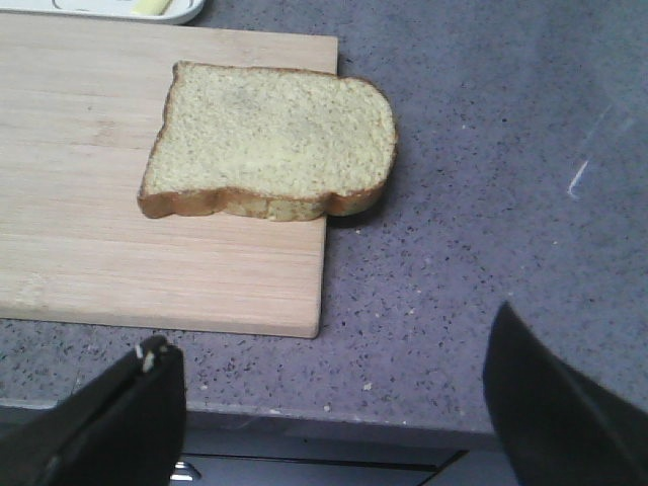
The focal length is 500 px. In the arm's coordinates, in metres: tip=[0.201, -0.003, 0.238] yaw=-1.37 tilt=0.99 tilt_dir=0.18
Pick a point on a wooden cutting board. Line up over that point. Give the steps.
Wooden cutting board: pixel (82, 181)
Where the gripper would land: (327, 479)
Gap right in the image: about -0.140 m
Gap up in the image: about 0.154 m
Image right, in the arm's axes = (cos(yaw), sin(yaw)) = (cos(-1.37), sin(-1.37)) = (0.199, -0.980)
Image up, in the arm's axes = (-sin(yaw), cos(yaw)) = (0.980, 0.199)
Move = gap right * image right + gap up * image up = -0.140 * (0.199, -0.980) + 0.154 * (0.980, 0.199) = (0.123, 0.168) m
Target = tip + move = (0.201, -0.003) + (0.123, 0.168) = (0.324, 0.165) m
Distance to move = sqrt(0.123^2 + 0.168^2) = 0.208 m
Already lined up (within 0.02 m)? 0.208 >= 0.02, so no
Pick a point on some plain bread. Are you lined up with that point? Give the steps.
Plain bread: pixel (270, 142)
Where the gripper would land: (327, 479)
Gap right in the image: about -0.031 m
Gap up in the image: about 0.173 m
Image right, in the arm's axes = (cos(yaw), sin(yaw)) = (cos(-1.37), sin(-1.37)) = (0.199, -0.980)
Image up, in the arm's axes = (-sin(yaw), cos(yaw)) = (0.980, 0.199)
Move = gap right * image right + gap up * image up = -0.031 * (0.199, -0.980) + 0.173 * (0.980, 0.199) = (0.163, 0.065) m
Target = tip + move = (0.201, -0.003) + (0.163, 0.065) = (0.364, 0.062) m
Distance to move = sqrt(0.163^2 + 0.065^2) = 0.175 m
Lined up (within 0.02 m)? 0.175 >= 0.02, so no
